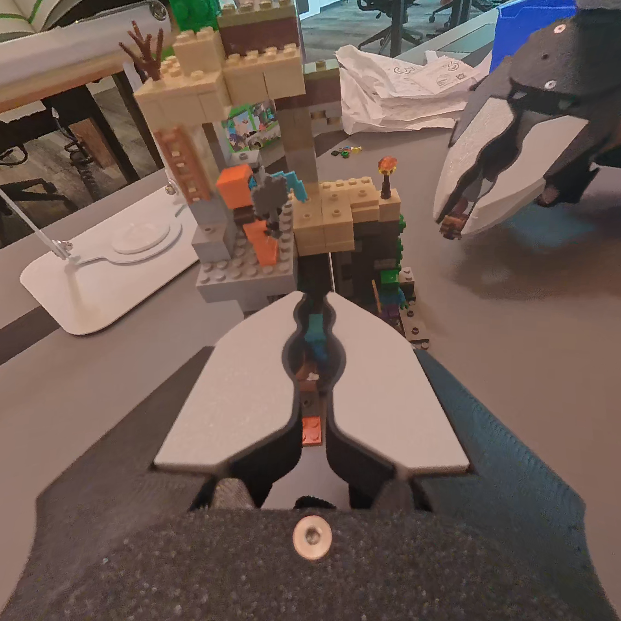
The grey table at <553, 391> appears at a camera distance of one hundred ninety-three millimetres.
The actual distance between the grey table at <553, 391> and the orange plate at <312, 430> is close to one hundred fifty-three millimetres.
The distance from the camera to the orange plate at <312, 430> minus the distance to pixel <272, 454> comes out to one hundred twenty-eight millimetres.
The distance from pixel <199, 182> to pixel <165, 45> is two hundred twenty-three millimetres.
